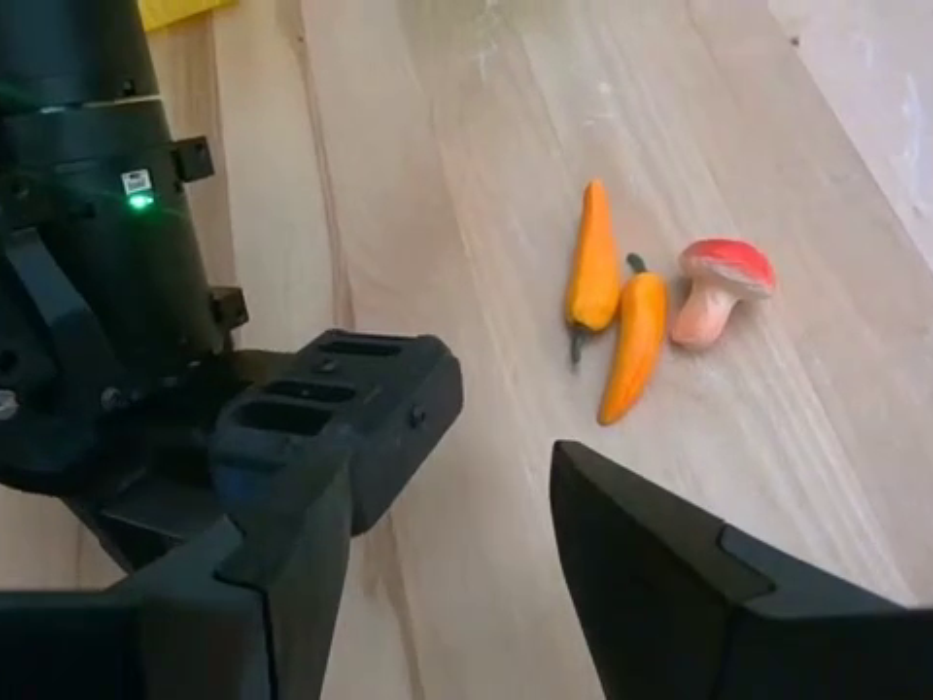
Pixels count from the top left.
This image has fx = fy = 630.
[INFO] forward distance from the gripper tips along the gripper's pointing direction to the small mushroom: 9.1 centimetres
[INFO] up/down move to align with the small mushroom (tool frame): up: 1.2 centimetres
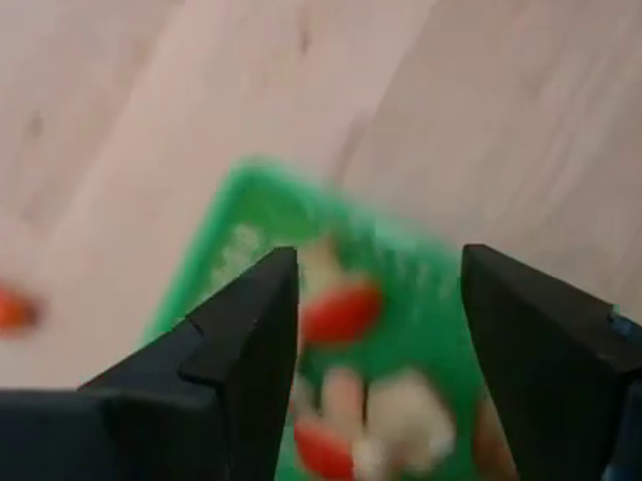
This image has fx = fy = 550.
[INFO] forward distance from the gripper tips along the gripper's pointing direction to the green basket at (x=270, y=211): 4.1 centimetres
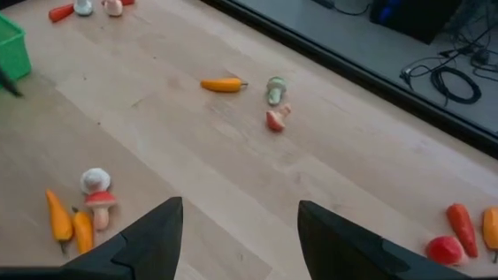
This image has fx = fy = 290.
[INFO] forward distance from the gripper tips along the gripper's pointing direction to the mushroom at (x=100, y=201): 14.0 centimetres
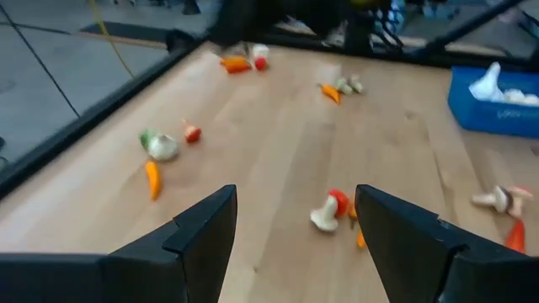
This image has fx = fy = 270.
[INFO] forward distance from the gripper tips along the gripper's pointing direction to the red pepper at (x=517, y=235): 13.5 centimetres
